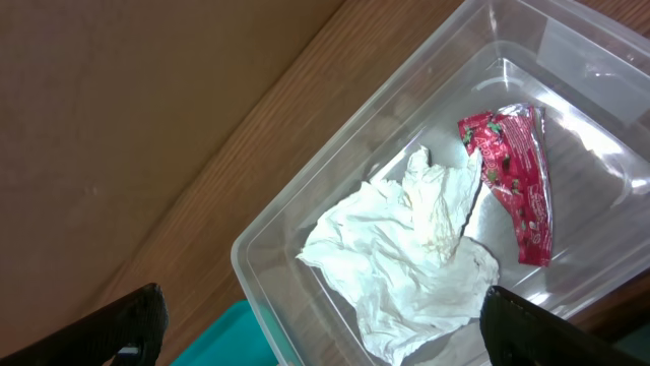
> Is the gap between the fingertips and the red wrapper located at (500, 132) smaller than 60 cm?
Yes.
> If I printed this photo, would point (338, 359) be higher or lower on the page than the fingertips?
Lower.
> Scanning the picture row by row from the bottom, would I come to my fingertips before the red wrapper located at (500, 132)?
Yes.
